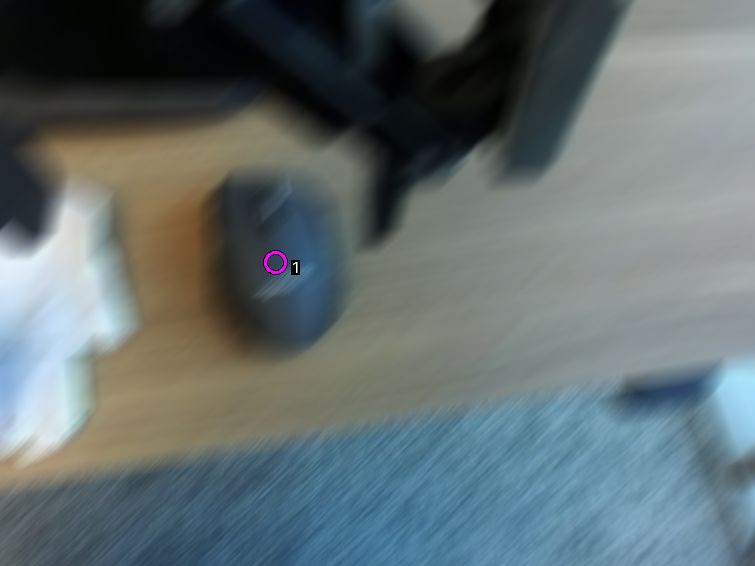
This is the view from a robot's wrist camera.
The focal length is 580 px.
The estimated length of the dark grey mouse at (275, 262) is 0.093 meters.
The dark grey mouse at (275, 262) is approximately 0.065 meters in width.
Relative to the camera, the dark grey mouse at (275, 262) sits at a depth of 0.288 meters.
